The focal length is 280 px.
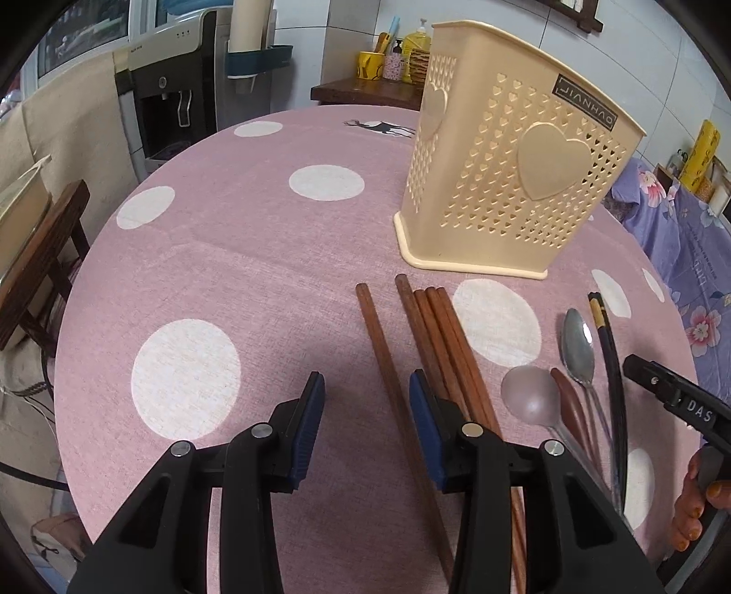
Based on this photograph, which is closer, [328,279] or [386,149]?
[328,279]

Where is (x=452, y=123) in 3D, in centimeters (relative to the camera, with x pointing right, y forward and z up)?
(4.1, 10.8, 8.7)

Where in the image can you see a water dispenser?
(173, 92)

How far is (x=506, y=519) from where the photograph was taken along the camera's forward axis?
1.64 inches

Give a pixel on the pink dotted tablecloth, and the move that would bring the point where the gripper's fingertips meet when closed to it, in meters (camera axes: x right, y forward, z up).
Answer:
(238, 255), offset (-0.085, 0.041, 0.069)

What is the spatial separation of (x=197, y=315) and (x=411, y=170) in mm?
166

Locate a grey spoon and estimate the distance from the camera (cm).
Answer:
[530,397], 13.8 cm

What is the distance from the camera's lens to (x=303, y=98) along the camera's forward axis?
624mm

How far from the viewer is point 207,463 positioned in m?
0.063

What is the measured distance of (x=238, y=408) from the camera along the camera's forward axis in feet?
0.385

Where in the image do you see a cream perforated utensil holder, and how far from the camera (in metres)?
(502, 182), 0.132 metres

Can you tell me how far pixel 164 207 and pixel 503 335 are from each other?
0.296 meters

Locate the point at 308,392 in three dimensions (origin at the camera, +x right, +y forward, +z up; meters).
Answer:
(-0.021, 0.098, -0.031)

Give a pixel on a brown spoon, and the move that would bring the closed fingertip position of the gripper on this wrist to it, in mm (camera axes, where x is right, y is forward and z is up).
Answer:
(569, 402), offset (125, 1, -24)

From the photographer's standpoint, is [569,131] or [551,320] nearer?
[569,131]

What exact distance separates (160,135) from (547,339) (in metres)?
0.972

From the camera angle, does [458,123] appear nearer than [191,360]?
Yes

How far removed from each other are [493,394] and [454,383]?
2.7 centimetres

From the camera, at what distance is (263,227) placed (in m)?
0.191

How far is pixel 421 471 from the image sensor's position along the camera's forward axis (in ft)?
0.367

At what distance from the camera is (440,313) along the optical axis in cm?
16.0

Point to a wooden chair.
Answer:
(41, 255)

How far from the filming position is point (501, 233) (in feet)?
0.546
